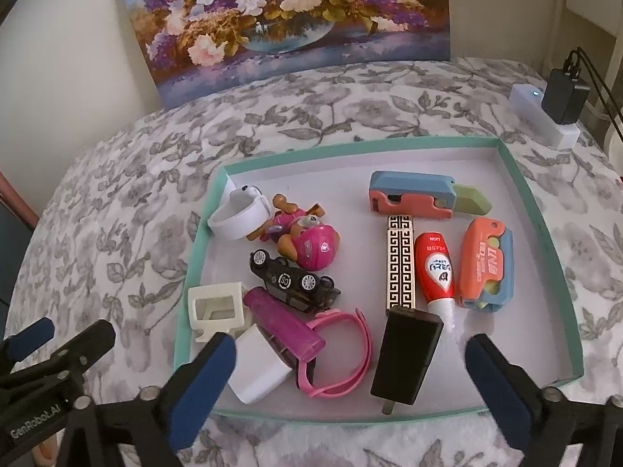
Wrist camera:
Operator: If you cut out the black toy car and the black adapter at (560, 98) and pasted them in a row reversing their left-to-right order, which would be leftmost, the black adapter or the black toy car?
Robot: The black adapter
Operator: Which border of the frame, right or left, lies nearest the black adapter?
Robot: Right
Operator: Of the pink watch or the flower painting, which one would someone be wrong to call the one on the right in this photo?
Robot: The flower painting
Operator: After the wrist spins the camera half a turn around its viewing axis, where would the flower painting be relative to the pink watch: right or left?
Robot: Right
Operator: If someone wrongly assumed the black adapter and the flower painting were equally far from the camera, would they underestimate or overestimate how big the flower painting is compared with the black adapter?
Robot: Underestimate
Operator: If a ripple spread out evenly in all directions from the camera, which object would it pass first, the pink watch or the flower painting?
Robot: The pink watch
